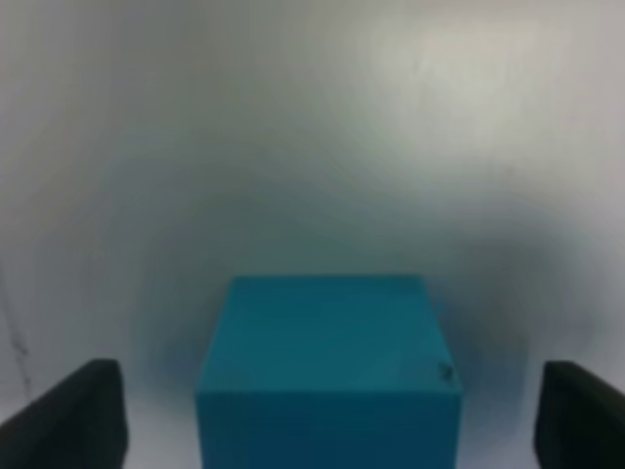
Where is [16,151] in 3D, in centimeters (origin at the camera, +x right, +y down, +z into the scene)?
(-5.7, -1.6, 11.3)

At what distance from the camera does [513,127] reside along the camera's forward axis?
0.370 ft

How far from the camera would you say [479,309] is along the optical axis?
5.10 inches

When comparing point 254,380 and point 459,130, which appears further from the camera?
point 459,130

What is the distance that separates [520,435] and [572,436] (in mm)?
35

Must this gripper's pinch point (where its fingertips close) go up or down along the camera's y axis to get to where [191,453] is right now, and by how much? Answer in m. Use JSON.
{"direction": "down", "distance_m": 0.022}

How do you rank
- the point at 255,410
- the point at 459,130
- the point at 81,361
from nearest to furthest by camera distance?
the point at 255,410
the point at 459,130
the point at 81,361

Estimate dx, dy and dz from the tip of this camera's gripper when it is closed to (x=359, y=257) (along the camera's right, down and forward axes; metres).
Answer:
(0.005, -0.026, 0.001)

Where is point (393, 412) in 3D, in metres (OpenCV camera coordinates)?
(0.012, 0.027, 0.091)

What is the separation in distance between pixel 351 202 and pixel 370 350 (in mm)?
32

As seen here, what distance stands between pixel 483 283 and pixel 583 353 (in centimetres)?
2.9

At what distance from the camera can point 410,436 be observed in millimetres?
93

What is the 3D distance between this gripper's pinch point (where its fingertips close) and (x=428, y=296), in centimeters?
2.7

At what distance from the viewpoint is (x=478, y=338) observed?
0.13m

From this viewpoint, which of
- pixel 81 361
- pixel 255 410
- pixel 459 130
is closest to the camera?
pixel 255 410

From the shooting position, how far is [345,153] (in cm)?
11.4

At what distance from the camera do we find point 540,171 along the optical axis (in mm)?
116

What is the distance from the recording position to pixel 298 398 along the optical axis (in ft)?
0.29

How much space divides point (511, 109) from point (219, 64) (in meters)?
0.05

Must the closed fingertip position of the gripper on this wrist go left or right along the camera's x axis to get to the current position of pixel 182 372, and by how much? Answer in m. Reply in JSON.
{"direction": "left", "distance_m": 0.034}

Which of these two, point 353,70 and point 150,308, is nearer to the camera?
point 353,70

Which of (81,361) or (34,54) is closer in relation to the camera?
(34,54)

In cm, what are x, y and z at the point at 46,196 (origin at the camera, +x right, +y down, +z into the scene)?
(-5.3, -0.8, 11.7)

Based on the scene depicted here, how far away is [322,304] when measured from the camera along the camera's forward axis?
0.374 feet

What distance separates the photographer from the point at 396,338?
0.339ft

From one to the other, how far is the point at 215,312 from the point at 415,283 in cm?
4.4
